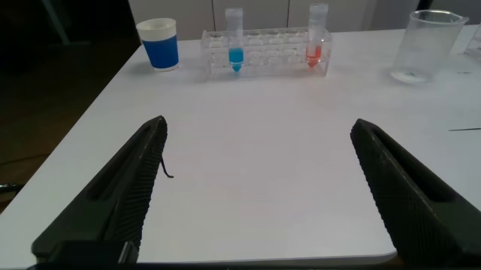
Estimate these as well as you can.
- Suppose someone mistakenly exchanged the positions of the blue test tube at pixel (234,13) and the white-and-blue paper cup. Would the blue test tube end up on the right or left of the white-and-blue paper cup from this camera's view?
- Left
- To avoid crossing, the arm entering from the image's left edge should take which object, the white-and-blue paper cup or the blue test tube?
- The white-and-blue paper cup
